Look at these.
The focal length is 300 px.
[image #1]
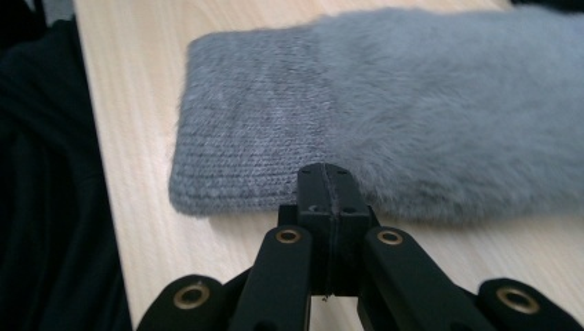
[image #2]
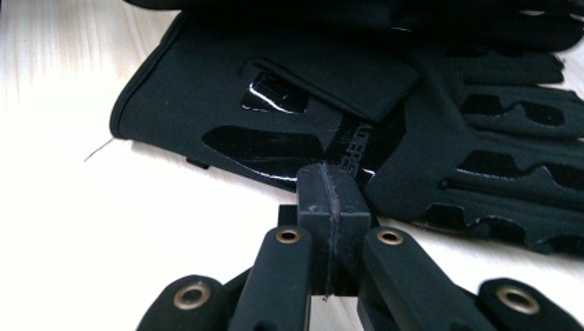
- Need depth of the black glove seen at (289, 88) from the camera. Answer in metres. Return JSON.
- {"value_m": 0.136}
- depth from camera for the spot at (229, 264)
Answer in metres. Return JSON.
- {"value_m": 0.111}
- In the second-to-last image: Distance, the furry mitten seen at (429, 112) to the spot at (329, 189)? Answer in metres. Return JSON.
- {"value_m": 0.087}
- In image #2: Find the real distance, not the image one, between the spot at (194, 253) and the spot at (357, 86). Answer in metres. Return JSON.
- {"value_m": 0.098}
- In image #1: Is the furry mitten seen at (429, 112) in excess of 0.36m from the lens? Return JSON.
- {"value": false}
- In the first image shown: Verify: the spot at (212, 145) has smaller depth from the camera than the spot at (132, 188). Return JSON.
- {"value": true}
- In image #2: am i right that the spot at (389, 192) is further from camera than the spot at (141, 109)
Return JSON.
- {"value": false}
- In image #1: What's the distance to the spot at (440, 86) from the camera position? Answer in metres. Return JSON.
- {"value_m": 0.153}
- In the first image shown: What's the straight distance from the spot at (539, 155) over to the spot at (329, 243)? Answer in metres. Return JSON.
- {"value_m": 0.106}
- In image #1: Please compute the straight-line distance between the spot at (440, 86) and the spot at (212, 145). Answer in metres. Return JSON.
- {"value_m": 0.117}
